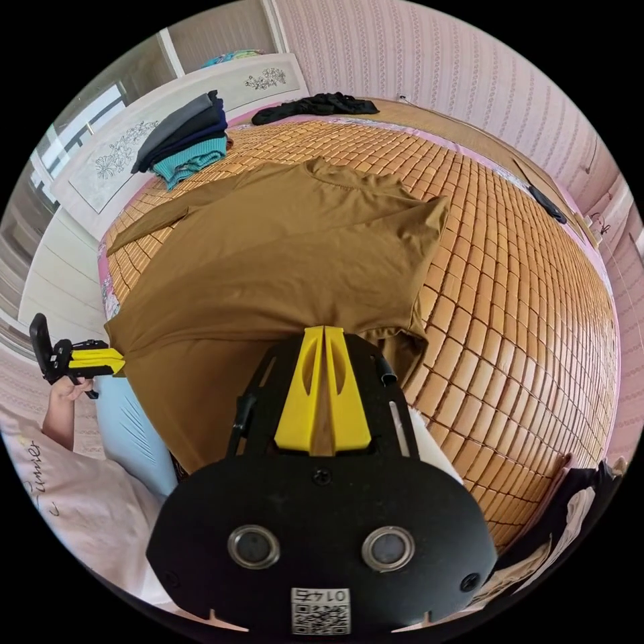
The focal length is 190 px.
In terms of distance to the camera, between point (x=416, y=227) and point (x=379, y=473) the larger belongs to point (x=416, y=227).
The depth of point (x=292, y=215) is 241 mm.
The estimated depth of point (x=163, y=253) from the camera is 253 mm.
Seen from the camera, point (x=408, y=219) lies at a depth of 195 mm.
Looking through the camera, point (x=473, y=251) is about 189 mm away.
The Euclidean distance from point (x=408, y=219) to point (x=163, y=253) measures 399 mm.
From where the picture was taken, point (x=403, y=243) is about 194 mm away.
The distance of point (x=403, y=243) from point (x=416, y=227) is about 30 mm.
